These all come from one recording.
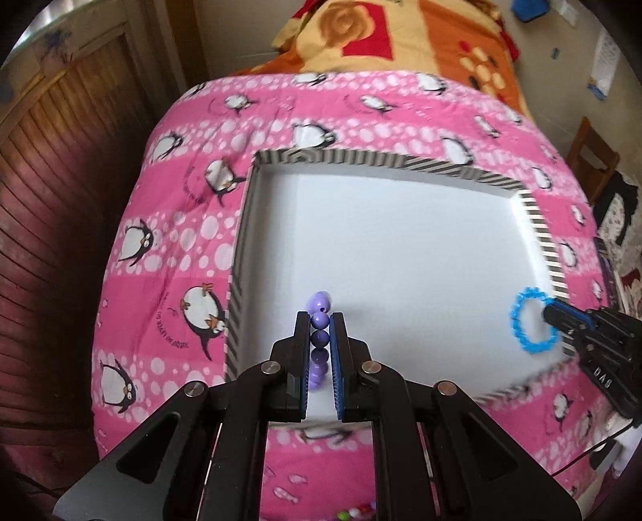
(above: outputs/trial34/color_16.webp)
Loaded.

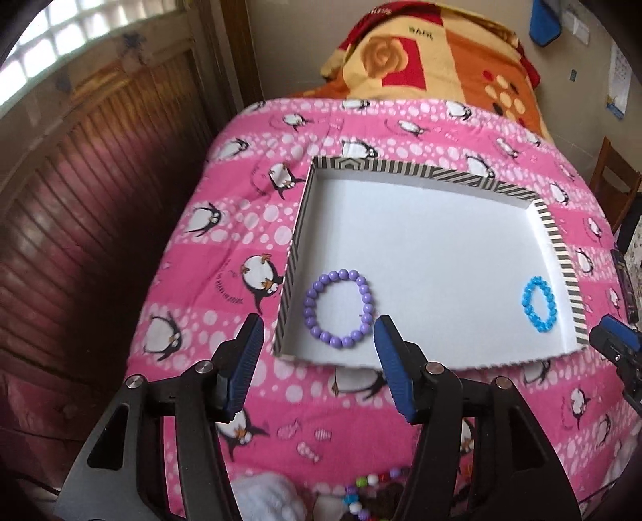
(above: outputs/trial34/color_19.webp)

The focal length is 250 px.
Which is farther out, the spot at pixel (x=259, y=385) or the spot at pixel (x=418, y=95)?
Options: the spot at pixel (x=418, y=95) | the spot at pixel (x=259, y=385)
the spot at pixel (x=418, y=95)
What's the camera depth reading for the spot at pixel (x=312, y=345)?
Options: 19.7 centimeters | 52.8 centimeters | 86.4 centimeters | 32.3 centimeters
19.7 centimeters
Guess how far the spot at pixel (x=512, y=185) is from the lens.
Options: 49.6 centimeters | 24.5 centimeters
24.5 centimeters
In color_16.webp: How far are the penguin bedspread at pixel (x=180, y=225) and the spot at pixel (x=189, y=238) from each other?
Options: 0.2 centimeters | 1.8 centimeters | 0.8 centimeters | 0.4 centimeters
1.8 centimeters
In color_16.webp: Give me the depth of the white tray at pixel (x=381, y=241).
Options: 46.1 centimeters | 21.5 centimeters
21.5 centimeters
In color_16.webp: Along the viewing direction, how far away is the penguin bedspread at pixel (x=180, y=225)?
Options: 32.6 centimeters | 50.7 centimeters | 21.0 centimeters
21.0 centimeters
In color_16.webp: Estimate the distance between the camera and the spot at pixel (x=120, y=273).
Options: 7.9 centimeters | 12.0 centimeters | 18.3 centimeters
18.3 centimeters
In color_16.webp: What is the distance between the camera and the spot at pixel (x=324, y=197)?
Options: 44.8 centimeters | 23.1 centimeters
23.1 centimeters
